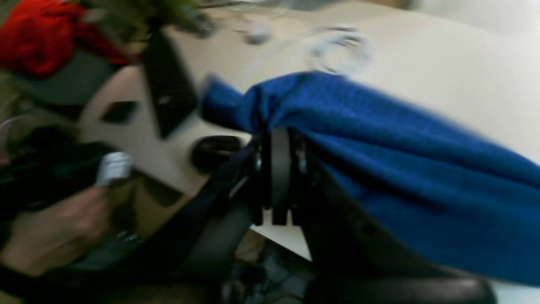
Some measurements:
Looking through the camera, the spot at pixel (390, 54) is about 0.35 m away.
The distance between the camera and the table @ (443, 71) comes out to 0.30 m.
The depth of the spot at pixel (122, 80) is 0.72 m.
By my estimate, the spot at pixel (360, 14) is 0.42 m from the camera.
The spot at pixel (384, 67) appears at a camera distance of 0.35 m.
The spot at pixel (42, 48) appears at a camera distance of 1.02 m.
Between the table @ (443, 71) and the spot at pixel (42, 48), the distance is 1.51 m.
